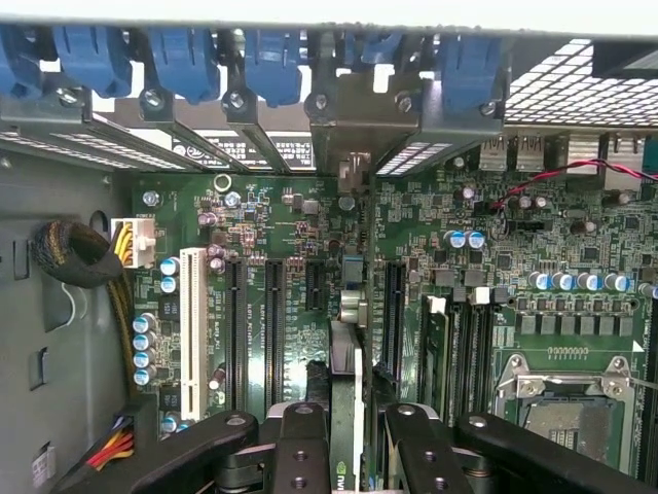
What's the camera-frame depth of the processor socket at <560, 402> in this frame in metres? 0.215
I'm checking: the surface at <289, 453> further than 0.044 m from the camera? yes
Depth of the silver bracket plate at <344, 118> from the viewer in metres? 0.101
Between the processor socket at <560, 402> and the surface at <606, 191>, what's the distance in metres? 0.114
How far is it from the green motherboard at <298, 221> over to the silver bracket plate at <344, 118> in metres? 0.111
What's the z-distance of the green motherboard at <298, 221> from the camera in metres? 0.208
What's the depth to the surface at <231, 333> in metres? 0.211
